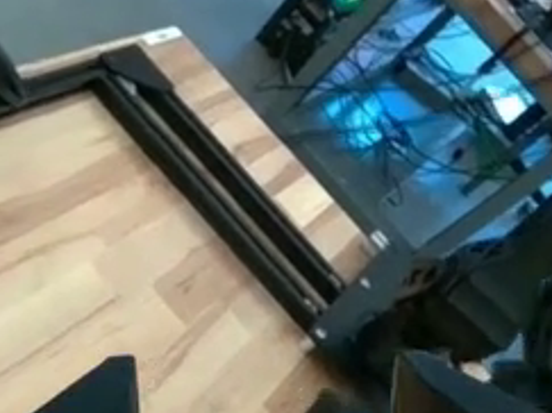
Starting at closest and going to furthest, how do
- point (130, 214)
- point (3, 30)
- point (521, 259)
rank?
point (521, 259)
point (130, 214)
point (3, 30)

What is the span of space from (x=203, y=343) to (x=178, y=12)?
2.197m

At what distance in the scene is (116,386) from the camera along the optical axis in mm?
90

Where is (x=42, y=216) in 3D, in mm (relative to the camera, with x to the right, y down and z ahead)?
(-183, 8, 560)

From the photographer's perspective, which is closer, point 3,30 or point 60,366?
point 60,366

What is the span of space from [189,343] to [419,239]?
6.408ft

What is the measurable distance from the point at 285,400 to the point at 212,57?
209.8cm

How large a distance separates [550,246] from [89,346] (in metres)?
0.348

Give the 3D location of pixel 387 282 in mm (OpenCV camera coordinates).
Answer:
(109, 77, 750)

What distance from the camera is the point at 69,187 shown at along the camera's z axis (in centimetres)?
59.7

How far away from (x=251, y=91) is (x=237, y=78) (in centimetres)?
6.7

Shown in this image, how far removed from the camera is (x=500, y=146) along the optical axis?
307.3 centimetres

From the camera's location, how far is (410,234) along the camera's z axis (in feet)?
8.034

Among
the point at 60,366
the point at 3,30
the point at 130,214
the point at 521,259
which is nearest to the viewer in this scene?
the point at 60,366

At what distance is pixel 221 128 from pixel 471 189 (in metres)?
2.321

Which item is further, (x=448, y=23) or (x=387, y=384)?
(x=448, y=23)

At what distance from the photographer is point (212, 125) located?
77.4 centimetres

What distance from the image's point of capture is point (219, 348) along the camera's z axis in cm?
59.5

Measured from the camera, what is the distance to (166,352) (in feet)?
1.825

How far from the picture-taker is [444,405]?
0.088 metres

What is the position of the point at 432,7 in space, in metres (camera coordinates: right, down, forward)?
(0.579, -0.744, 2.911)

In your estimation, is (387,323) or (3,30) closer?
(387,323)

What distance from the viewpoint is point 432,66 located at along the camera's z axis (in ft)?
9.750
